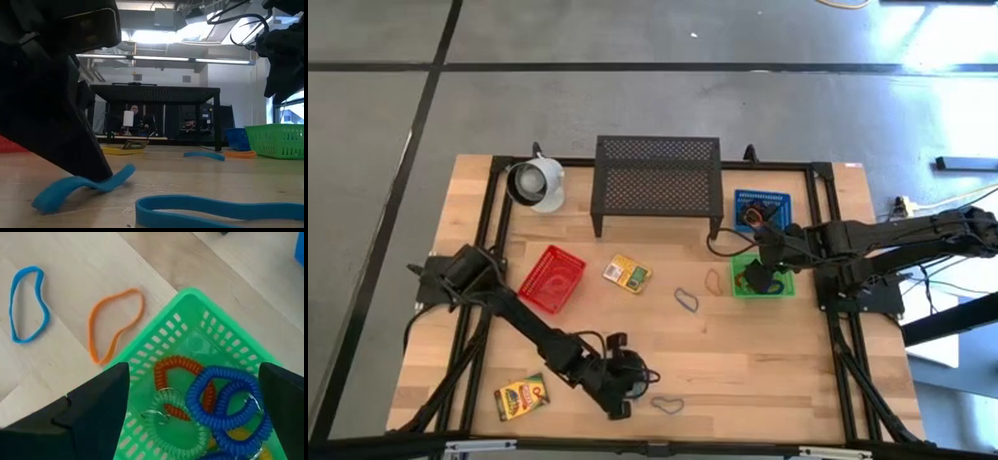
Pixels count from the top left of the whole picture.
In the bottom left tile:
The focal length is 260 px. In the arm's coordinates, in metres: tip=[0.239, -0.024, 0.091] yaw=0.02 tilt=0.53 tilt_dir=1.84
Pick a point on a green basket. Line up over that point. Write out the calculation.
Green basket: pixel (186, 319)
Spot straight below the gripper: (204, 372)
Error right in the image: about -0.012 m
Error up in the image: about 0.039 m
Image right, in the arm's axes = (cos(yaw), sin(yaw)) = (cos(0.02), sin(0.02)) = (1.000, 0.020)
Image up, in the arm's axes = (-sin(yaw), cos(yaw)) = (-0.020, 1.000)
Move = error right * image right + error up * image up = -0.012 * (1.000, 0.020) + 0.039 * (-0.020, 1.000) = (-0.013, 0.039) m
Target = tip + move = (0.239, -0.024) + (-0.013, 0.039) = (0.226, 0.015) m
Length of the move = sqrt((-0.013)^2 + 0.039^2) = 0.041 m
Lined up to begin with (within 0.02 m)? 0.041 >= 0.02, so no
